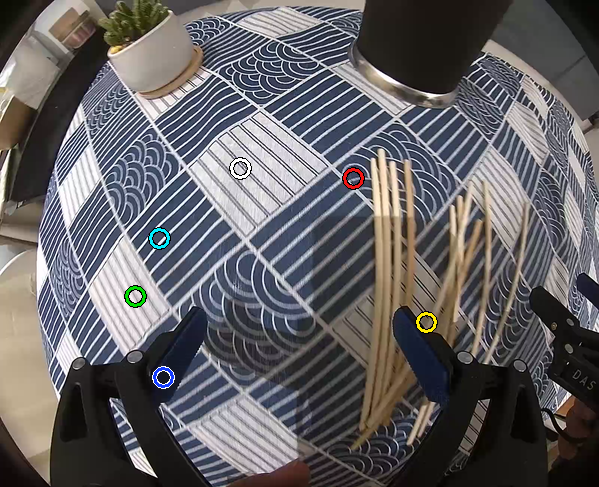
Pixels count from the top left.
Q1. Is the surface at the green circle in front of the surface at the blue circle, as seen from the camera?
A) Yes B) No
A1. B)

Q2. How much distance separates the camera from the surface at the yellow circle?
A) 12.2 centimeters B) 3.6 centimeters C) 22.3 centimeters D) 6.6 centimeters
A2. A)

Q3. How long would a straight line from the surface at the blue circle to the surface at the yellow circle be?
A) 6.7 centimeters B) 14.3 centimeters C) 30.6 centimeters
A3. B)

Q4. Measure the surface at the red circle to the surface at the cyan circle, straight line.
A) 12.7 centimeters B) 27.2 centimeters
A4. A)

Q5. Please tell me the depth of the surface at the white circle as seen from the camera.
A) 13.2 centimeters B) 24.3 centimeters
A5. A)

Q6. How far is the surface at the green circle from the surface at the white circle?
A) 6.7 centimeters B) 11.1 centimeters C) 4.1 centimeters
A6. B)

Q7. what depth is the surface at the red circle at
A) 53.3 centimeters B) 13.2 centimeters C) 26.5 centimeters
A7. B)

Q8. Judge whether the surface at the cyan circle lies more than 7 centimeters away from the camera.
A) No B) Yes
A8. B)

